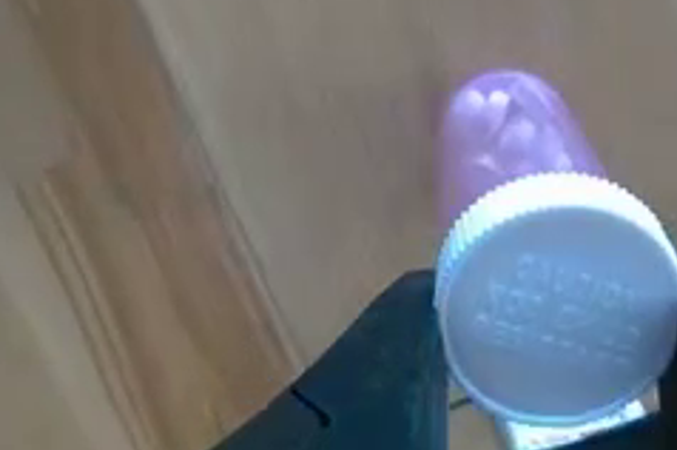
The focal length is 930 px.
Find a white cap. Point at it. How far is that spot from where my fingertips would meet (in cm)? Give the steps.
Where the fingertips would meet: at (557, 304), depth ≈ 10.9 cm
White cap: at (558, 271), depth ≈ 9.4 cm
Forward = object depth - fingertip depth = 9.4 - 10.9 = -1.5 cm
Right of the fingertips ≈ -0.1 cm
Down from the fingertips ≈ -0.6 cm
Distance = √(forward² + right² + down²) = √((-1.5)² + (-0.1)² + (-0.6)²) = 1.6 cm
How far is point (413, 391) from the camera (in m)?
0.074
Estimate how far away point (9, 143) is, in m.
0.292
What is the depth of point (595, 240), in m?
0.094
